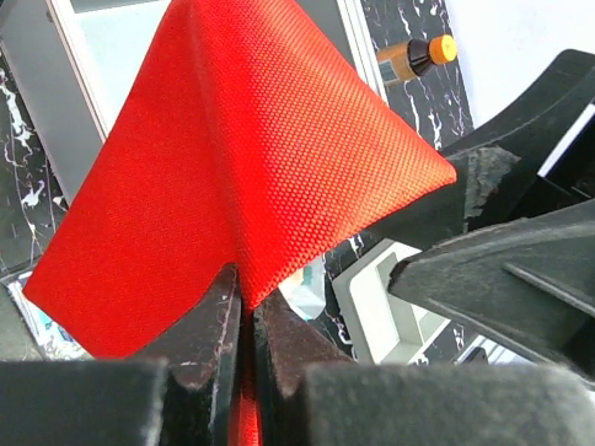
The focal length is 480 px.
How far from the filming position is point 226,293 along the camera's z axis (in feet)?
0.38

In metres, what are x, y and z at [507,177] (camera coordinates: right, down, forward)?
(0.086, -0.019, 0.206)

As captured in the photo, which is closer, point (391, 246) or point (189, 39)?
point (189, 39)

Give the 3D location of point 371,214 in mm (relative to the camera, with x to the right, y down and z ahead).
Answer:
(18, -2, 121)

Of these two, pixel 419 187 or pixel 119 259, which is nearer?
pixel 419 187

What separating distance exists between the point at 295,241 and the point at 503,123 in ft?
0.43

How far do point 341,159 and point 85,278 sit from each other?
0.402 feet

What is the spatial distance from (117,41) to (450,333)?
0.58 m

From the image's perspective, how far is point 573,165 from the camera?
20.5 cm

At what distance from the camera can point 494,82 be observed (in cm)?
77.2

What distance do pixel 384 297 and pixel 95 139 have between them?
424 millimetres

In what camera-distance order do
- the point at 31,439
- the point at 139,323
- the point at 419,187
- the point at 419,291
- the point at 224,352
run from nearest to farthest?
the point at 31,439
the point at 224,352
the point at 419,187
the point at 419,291
the point at 139,323

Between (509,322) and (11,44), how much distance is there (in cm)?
33.3

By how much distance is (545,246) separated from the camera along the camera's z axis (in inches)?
6.17

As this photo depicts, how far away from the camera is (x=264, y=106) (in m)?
0.13

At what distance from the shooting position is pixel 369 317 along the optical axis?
1.926 ft

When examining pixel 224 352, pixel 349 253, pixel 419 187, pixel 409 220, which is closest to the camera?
pixel 224 352

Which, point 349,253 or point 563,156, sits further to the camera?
point 349,253

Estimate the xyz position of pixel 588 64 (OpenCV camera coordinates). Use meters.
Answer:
(0.115, -0.063, 0.200)

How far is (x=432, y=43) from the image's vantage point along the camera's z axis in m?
0.54

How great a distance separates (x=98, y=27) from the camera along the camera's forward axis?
36.3 centimetres

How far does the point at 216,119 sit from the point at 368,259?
0.44 metres

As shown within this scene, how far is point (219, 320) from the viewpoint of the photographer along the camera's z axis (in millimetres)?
97
